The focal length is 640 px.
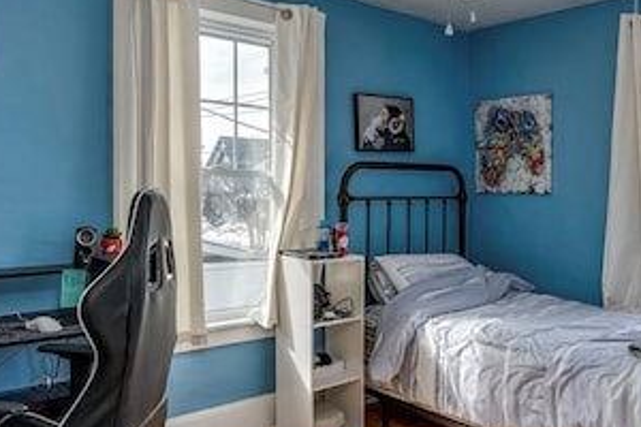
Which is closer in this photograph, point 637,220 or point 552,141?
point 637,220

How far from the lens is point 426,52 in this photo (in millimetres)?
4221

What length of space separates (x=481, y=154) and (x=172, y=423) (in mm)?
2535

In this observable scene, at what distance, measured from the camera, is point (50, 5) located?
2964 mm

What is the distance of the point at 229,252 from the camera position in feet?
11.7

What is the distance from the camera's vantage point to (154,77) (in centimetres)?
309

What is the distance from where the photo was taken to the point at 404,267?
3732 millimetres

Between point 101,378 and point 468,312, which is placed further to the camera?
point 468,312

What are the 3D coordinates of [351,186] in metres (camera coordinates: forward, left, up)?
(3.95, -0.21, 0.17)

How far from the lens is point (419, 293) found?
3473mm

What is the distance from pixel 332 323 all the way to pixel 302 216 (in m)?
0.61

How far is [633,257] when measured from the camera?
327 centimetres

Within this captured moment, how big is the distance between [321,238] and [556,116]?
1.68m

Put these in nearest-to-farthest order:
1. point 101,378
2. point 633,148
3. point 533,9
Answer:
point 101,378
point 633,148
point 533,9

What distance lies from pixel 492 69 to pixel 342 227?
1.68m

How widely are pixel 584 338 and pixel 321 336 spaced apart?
1.56 m

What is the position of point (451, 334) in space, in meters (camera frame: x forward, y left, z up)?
(3.08, -0.66, -0.59)

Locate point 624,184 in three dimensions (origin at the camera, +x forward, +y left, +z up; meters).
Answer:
(3.28, -1.69, 0.16)

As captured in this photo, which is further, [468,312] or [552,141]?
[552,141]

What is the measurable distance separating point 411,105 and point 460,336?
67.5 inches

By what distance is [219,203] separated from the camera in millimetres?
3503

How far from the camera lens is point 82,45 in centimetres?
304

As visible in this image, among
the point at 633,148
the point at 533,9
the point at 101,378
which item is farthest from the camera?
the point at 533,9
